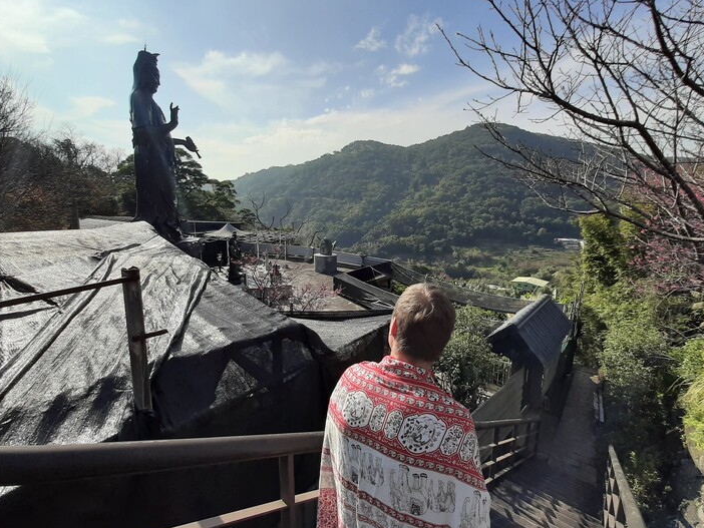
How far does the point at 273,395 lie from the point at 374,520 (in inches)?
65.6

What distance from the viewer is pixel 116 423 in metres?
1.90

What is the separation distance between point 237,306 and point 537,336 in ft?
18.4

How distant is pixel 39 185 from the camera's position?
50.0 ft

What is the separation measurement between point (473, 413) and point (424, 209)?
50.0m

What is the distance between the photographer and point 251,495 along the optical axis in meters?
2.46

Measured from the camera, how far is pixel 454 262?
4164 centimetres

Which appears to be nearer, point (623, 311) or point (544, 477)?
point (544, 477)

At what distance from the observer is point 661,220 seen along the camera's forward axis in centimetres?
203

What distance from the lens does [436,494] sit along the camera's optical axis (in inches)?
39.6

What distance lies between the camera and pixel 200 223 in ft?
59.8

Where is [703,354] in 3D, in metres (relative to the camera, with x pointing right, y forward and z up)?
(5.61, 5.43, -1.43)

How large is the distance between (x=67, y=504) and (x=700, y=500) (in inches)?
256

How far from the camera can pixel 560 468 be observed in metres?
6.59

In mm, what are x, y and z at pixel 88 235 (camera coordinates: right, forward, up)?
(-3809, 5631, 420)

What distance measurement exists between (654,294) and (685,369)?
6.53ft

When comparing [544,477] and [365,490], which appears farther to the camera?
[544,477]

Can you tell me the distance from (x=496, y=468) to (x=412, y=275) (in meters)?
8.37

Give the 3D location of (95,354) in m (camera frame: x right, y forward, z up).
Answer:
(-1.50, 2.29, -0.53)

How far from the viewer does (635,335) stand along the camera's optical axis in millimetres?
6887

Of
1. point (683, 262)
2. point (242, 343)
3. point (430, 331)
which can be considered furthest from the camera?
point (683, 262)

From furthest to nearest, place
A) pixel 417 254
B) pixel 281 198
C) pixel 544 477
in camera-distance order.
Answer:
1. pixel 281 198
2. pixel 417 254
3. pixel 544 477

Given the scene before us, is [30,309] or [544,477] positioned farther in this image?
[544,477]
